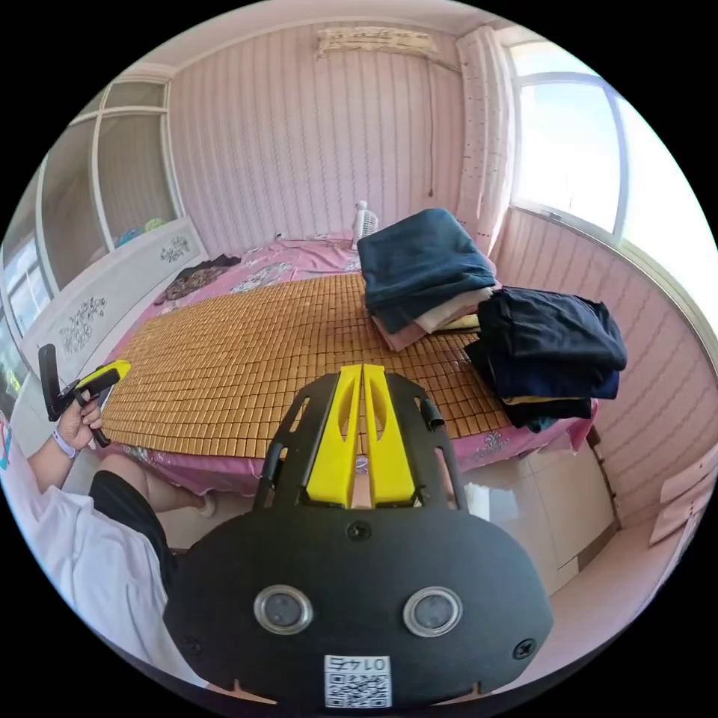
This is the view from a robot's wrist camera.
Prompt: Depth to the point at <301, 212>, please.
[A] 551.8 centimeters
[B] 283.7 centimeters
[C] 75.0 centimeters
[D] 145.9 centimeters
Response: D

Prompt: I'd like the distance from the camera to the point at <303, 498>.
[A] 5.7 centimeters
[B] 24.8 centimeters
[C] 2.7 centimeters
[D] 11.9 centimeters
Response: A

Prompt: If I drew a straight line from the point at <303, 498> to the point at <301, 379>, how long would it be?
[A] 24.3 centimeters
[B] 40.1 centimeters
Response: B

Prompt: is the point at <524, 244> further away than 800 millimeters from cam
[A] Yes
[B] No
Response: A

